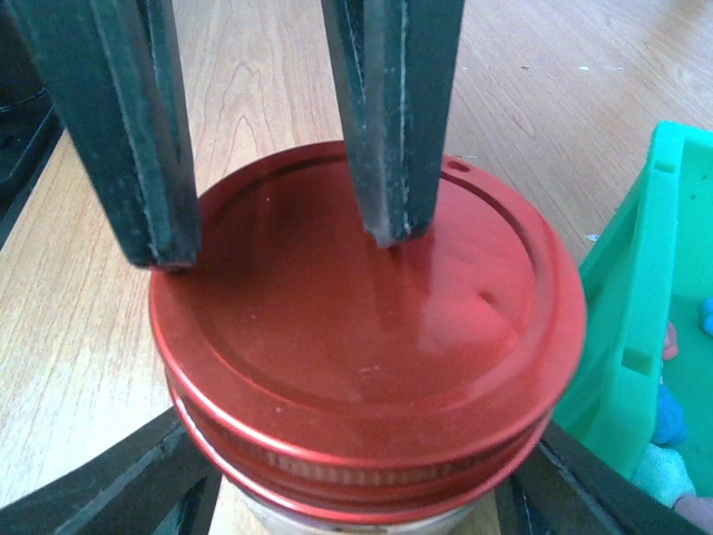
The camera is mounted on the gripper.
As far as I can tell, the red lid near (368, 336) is 5.5 cm from the camera.
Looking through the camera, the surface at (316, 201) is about 7.3 cm away.
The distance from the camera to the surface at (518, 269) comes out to 6.4 cm.
